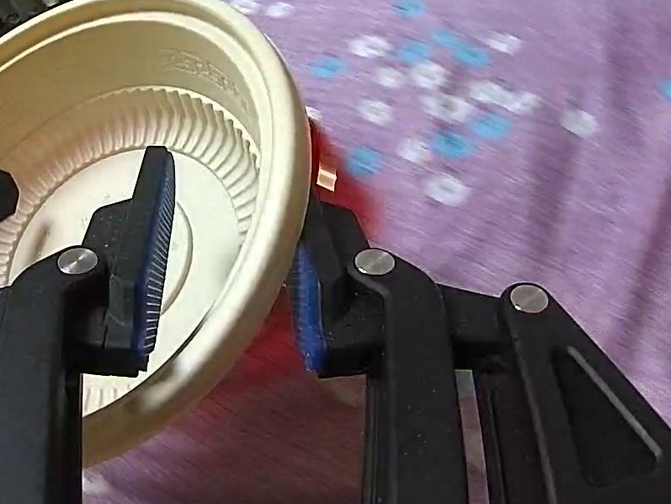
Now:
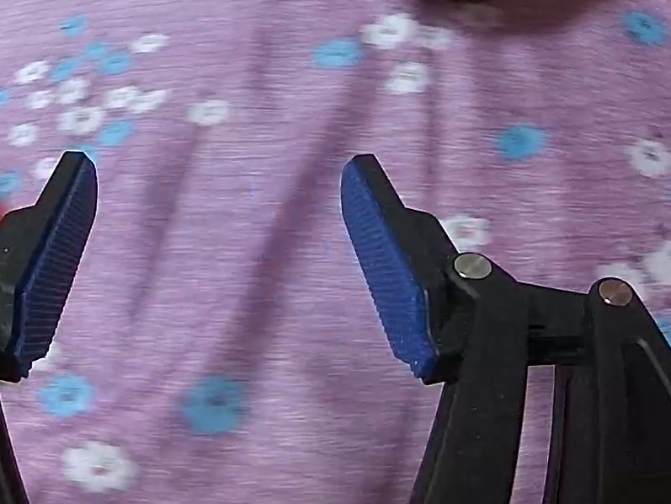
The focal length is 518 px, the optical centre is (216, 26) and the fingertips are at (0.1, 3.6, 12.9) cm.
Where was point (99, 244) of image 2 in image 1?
[494, 234]
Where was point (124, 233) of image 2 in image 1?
[517, 225]
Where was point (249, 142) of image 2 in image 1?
[617, 156]
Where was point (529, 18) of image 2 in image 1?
out of view
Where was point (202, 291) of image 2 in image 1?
[589, 286]
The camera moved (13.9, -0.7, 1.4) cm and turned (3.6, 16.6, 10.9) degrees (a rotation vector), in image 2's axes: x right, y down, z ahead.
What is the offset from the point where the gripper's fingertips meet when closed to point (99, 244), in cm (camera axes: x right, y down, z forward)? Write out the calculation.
Match in image 1: (494, 234)
Lens distortion: too large to triangulate
Depth: about 22.1 cm
Right of the camera: about -5.4 cm
Down from the camera: about 10.1 cm
From the fingertips = (right, down, depth) - fingertips = (-5.4, 10.1, 22.1) - (0.1, 3.6, 12.9) = (-5.5, 6.5, 9.2) cm
Between the fingers? no
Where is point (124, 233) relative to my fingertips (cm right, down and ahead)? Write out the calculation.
Match in image 1: (517, 225)
Lens distortion: too large to triangulate
Depth: about 22.1 cm
Right of the camera: about -4.2 cm
Down from the camera: about 9.5 cm
From the fingertips = (right, down, depth) - fingertips = (-4.2, 9.5, 22.1) - (0.1, 3.6, 12.9) = (-4.3, 5.9, 9.2) cm
Between the fingers? no
